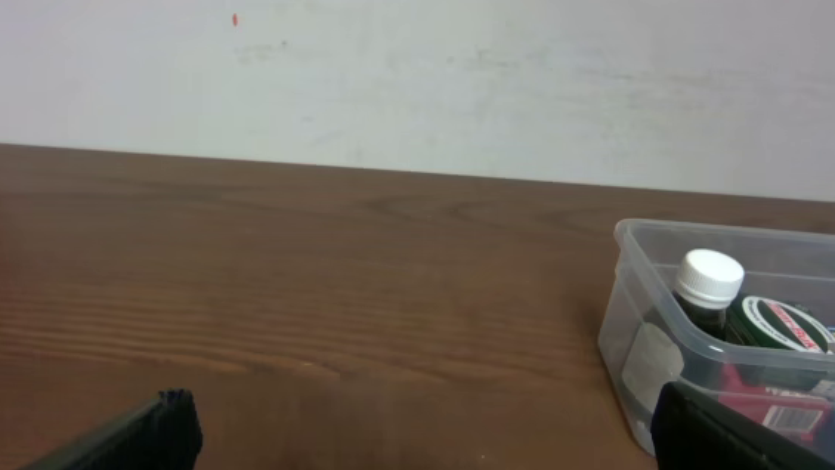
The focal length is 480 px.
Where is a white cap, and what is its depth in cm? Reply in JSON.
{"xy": [711, 274], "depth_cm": 25.1}
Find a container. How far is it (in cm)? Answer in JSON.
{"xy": [813, 269], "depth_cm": 33.2}
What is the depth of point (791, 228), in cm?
56.4
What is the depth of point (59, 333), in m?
0.331
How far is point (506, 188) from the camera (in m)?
0.599
